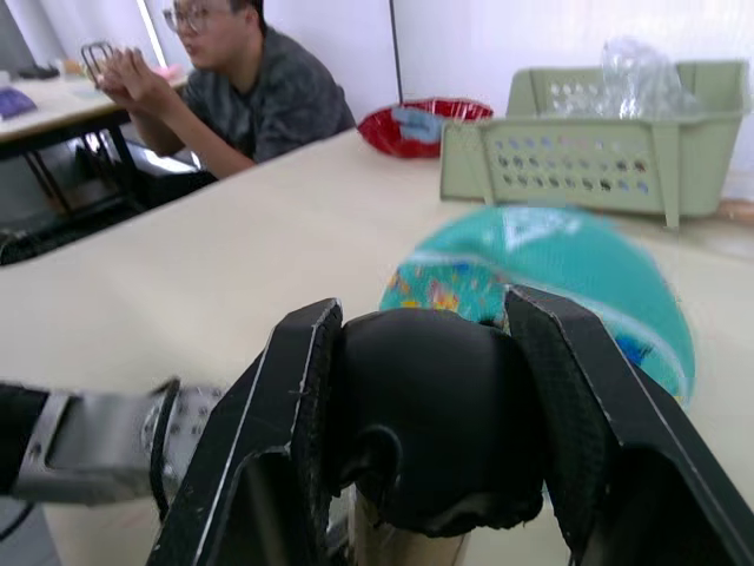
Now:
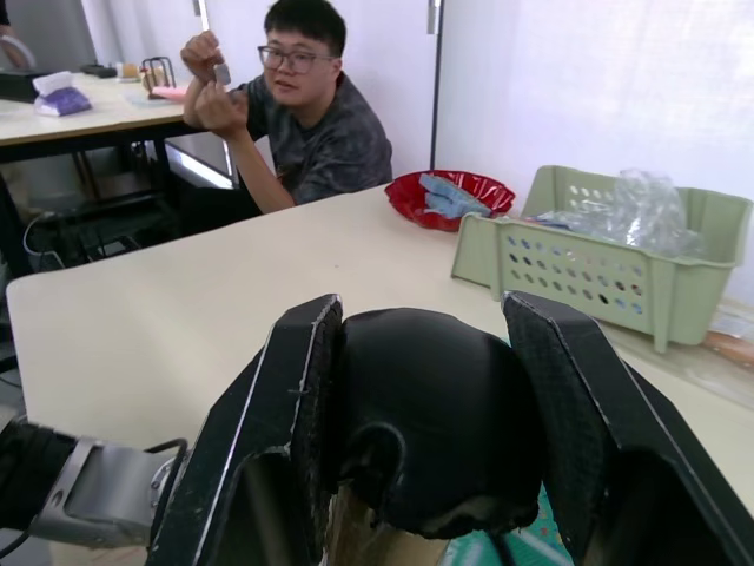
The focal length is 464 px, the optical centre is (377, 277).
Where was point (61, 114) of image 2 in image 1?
[4, 117]
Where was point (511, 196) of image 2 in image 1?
[490, 113]
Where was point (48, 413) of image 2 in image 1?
hidden
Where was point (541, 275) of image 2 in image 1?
[535, 174]
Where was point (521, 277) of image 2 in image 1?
[514, 182]
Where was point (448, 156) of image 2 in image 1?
[416, 87]
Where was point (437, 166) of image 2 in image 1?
[407, 98]
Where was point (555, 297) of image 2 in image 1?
[553, 195]
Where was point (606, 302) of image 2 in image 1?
[608, 188]
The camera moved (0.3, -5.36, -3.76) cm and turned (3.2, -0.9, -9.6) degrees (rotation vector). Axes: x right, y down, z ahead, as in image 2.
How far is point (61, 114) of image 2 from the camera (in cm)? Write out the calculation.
Match in image 1: (4, 117)
Lens distortion: small
With the camera's turn undone = (4, 117) rotated by (-3.2, 0.9, 9.6) degrees = (52, 90)
Shift in y = 90 - 114 = -24 px
Pixels from centre = 90 - 277 = -187 px
Depth = (focal length * move down - pixels from centre * move ahead) / shift = (464 * (-5.36) - (-187) * (-3.76)) / (-24) = (-2487.04 - 703.12) / (-24) = -3190.16 / (-24) = 132.9 cm
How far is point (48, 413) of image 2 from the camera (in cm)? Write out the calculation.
Match in image 1: hidden, so can't triangulate
Estimated depth ~ 46.7 cm
